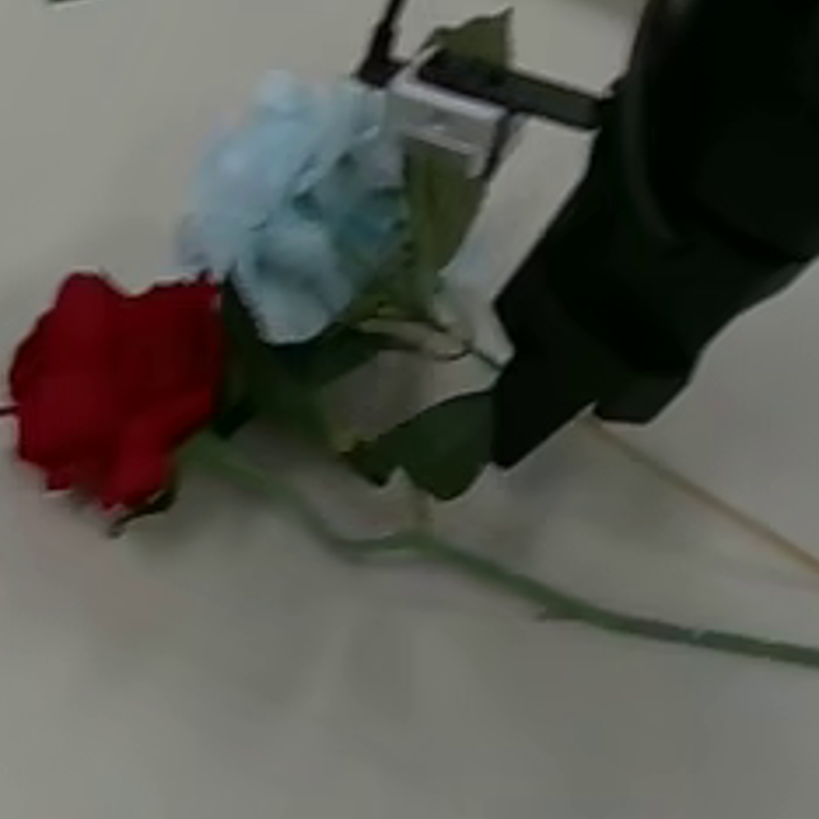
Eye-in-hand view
If this photo were flipped top-to-bottom, would the red rose located at (106, 393) appear to the left or right of the blue flower located at (299, 204)?
Left.

Would a line sliding down from the top of the photo reach the red rose located at (106, 393) before the blue flower located at (299, 204)?
No.

With a gradient filter shading the upper part of the frame, which of the blue flower located at (299, 204) or the red rose located at (106, 393) receives heavier shading?
The blue flower.

If a text caption were centered exactly between the red rose located at (106, 393) and the blue flower located at (299, 204), on which side of the caption would the red rose located at (106, 393) be: right or left?
Left.

